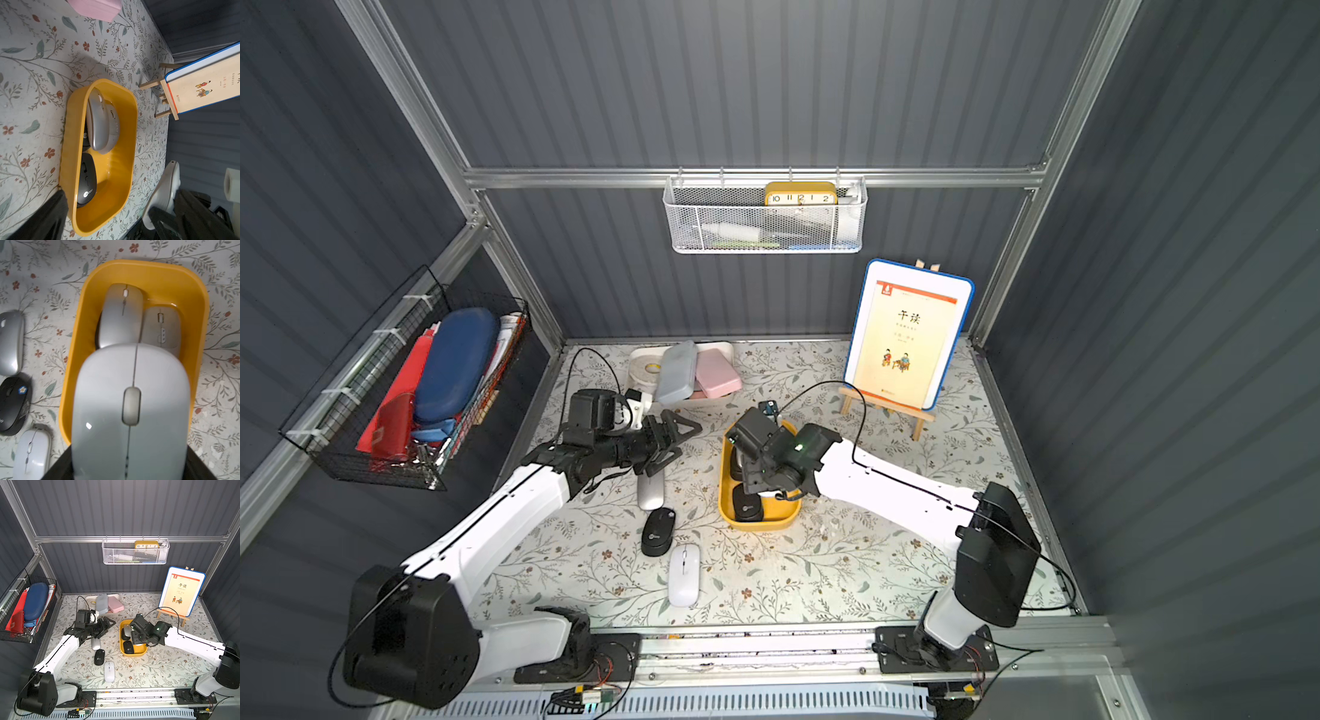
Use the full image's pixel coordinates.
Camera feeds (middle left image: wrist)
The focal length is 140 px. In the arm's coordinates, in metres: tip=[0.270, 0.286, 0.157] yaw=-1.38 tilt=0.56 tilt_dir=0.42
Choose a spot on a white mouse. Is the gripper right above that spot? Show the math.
White mouse: pixel (131, 418)
Going straight down, the gripper lands at: (131, 448)
Offset right in the image ≈ 0.004 m
Offset up in the image ≈ 0.026 m
Image right, in the arm's axes = (cos(yaw), sin(yaw)) = (cos(-1.38), sin(-1.38)) = (0.190, -0.982)
Image up, in the arm's axes = (-sin(yaw), cos(yaw)) = (0.982, 0.190)
Move = offset right · image right + offset up · image up = 0.004 · (0.190, -0.982) + 0.026 · (0.982, 0.190) = (0.026, 0.001) m
New position = tip + move = (0.270, 0.286) + (0.026, 0.001) = (0.296, 0.287) m
Length of the move = √(0.026² + 0.001²) = 0.026 m
Lined up (within 0.02 m)? 0.026 ≥ 0.02, so no
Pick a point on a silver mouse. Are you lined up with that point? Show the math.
Silver mouse: pixel (119, 315)
Going straight down, the gripper lands at: (131, 448)
Offset right in the image ≈ -0.029 m
Offset up in the image ≈ 0.124 m
Image right, in the arm's axes = (cos(yaw), sin(yaw)) = (cos(-1.38), sin(-1.38)) = (0.190, -0.982)
Image up, in the arm's axes = (-sin(yaw), cos(yaw)) = (0.982, 0.190)
Move = offset right · image right + offset up · image up = -0.029 · (0.190, -0.982) + 0.124 · (0.982, 0.190) = (0.116, 0.052) m
New position = tip + move = (0.270, 0.286) + (0.116, 0.052) = (0.386, 0.338) m
Length of the move = √(0.116² + 0.052²) = 0.127 m
Lined up (within 0.02 m)? 0.127 ≥ 0.02, so no
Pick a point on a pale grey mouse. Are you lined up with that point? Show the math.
Pale grey mouse: pixel (162, 329)
Going straight down, the gripper lands at: (131, 448)
Offset right in the image ≈ 0.029 m
Offset up in the image ≈ 0.109 m
Image right, in the arm's axes = (cos(yaw), sin(yaw)) = (cos(-1.38), sin(-1.38)) = (0.190, -0.982)
Image up, in the arm's axes = (-sin(yaw), cos(yaw)) = (0.982, 0.190)
Move = offset right · image right + offset up · image up = 0.029 · (0.190, -0.982) + 0.109 · (0.982, 0.190) = (0.113, -0.008) m
New position = tip + move = (0.270, 0.286) + (0.113, -0.008) = (0.383, 0.278) m
Length of the move = √(0.113² + (-0.008)²) = 0.113 m
Lined up (within 0.02 m)? 0.113 ≥ 0.02, so no
